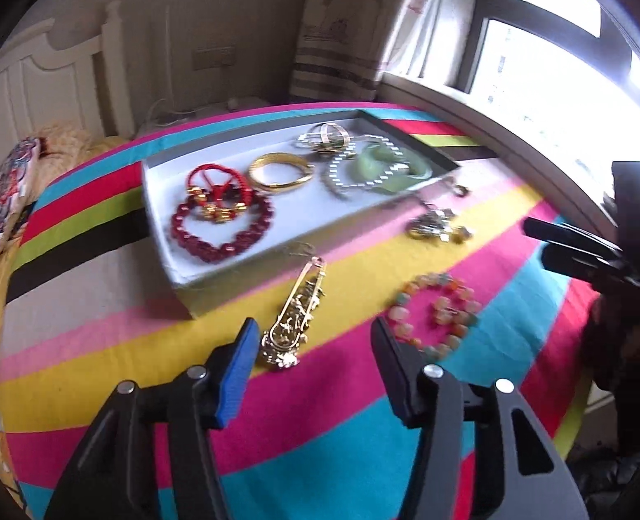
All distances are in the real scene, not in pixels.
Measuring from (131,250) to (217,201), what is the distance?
0.08 m

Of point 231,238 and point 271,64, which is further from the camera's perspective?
point 271,64

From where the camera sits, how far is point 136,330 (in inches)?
4.76

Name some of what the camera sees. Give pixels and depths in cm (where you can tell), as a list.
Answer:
- red bead bracelet (221, 236)
- gold pin brooch (295, 314): 14.0 cm
- gold bangle (281, 177)
- grey tray (184, 273)
- jade bangle (379, 167)

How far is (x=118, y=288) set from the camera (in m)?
0.14

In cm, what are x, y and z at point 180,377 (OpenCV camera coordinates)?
(-4.6, 3.9, 6.9)

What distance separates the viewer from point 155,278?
146 millimetres

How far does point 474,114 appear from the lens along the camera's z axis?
0.42 metres

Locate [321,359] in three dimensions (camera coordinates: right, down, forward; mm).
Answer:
(1, 53, 128)

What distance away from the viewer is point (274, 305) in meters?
0.15

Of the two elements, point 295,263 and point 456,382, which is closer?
point 456,382

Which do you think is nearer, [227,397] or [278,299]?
[227,397]

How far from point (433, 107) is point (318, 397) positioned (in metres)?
0.66

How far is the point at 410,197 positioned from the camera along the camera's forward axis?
7.77 inches

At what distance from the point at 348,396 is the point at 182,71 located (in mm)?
1078

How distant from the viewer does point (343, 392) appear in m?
0.12

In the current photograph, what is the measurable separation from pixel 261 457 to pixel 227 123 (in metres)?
0.39

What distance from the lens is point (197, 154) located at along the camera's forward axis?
0.22 metres
